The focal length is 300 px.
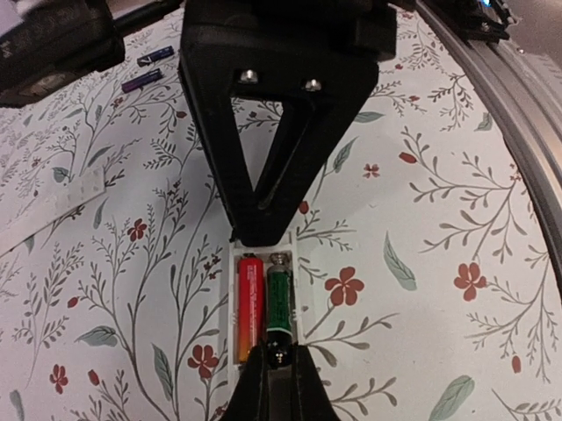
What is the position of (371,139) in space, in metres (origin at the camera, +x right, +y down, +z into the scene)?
(0.058, -0.042, 0.177)

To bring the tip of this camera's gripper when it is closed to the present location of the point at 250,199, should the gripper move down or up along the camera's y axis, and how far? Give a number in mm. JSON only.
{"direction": "up", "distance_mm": 54}

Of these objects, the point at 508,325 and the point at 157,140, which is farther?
the point at 157,140

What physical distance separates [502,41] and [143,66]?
0.40 m

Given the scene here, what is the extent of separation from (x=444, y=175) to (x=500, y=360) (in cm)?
10.5

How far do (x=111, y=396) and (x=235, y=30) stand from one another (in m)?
0.17

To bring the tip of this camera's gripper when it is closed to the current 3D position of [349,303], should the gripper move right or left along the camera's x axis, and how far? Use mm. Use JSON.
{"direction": "right", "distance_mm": 31}

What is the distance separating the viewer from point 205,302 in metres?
0.14

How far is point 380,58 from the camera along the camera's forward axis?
0.09m

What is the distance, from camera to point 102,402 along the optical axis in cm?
11.3

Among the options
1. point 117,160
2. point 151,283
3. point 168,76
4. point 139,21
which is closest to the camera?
point 139,21

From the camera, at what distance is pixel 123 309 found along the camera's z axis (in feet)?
0.46

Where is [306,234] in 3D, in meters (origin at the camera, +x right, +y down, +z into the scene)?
(0.014, 0.014, 0.149)

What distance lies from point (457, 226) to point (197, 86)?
13.8 centimetres

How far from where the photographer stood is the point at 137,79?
10.07 inches

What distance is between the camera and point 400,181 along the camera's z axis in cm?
15.8

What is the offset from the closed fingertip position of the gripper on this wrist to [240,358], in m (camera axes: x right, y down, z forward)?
(-0.015, 0.005, 0.008)

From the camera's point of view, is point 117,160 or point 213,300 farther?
point 117,160

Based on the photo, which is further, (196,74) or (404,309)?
(404,309)

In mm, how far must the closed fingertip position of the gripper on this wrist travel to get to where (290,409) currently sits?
32

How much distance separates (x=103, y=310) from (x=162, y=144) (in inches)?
4.81

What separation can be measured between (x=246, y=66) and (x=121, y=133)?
18.8 cm

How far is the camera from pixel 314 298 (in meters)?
0.13

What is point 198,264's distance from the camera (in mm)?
149

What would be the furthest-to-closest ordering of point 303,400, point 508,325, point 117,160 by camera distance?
1. point 117,160
2. point 508,325
3. point 303,400

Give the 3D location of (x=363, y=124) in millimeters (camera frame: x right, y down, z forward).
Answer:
(55, -54, 185)

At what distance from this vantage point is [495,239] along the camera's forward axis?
129 mm
